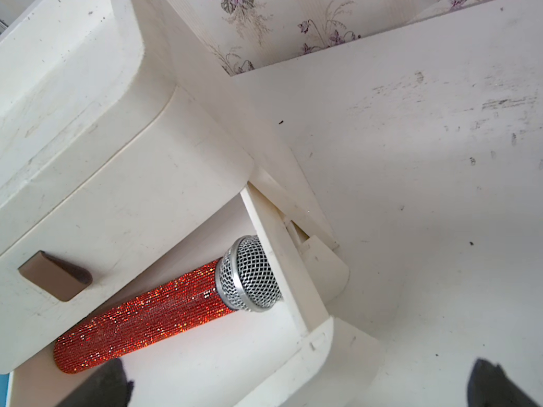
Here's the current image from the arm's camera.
Along the approach axis only, how far from the fingertips to the microphone? Answer in millimeters. A rough figure will do. Don't use digits.
One hundred twenty-one millimetres
Compute the lateral displacement of the microphone from the center of the fingertips. Answer in millimeters. A rough figure will do. Don't use digits.
Left forty-three millimetres
